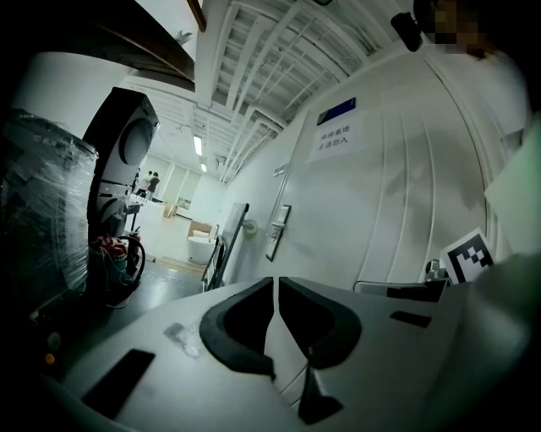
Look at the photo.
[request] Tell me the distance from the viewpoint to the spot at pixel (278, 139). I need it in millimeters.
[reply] 1503
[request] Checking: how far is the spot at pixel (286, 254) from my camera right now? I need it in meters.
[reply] 0.604
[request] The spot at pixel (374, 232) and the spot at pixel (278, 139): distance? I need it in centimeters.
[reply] 158.4
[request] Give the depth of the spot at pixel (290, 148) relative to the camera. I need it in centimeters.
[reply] 106.1
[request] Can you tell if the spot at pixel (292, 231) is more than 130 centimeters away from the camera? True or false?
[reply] False
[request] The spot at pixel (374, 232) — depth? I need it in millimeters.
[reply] 314
